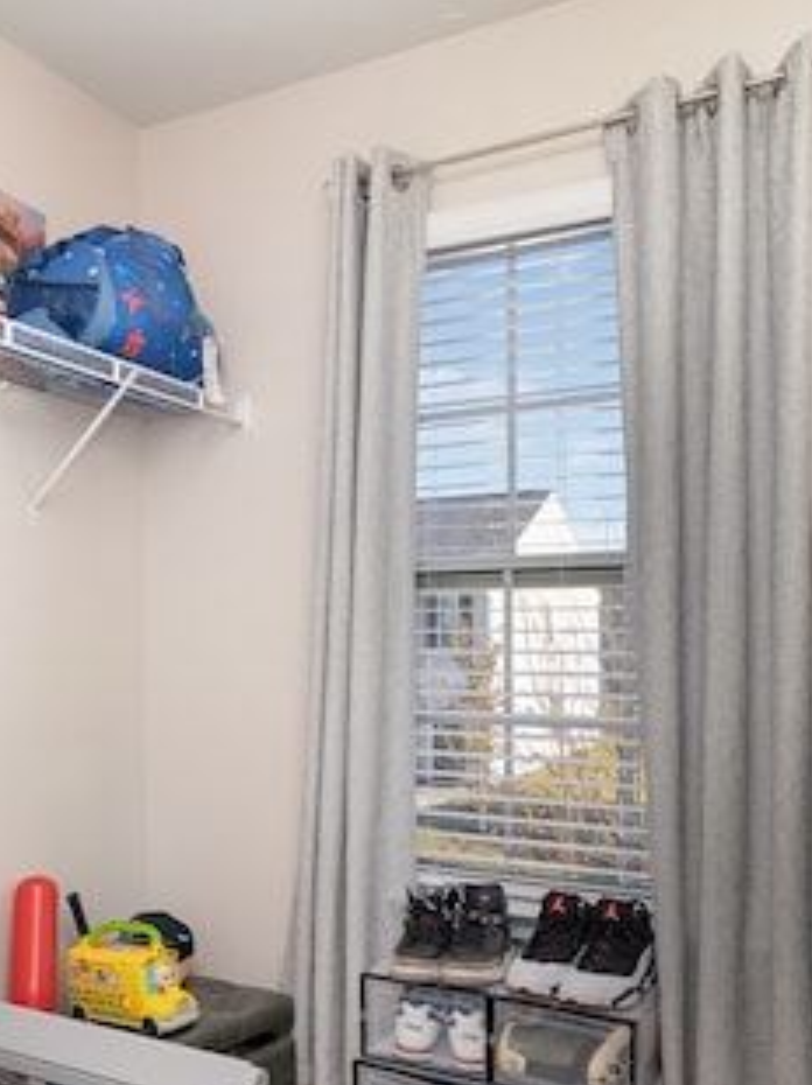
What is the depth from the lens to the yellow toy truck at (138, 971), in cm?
234.0
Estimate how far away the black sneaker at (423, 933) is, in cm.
234.8
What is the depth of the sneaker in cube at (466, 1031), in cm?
219.4
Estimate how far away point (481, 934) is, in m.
2.316
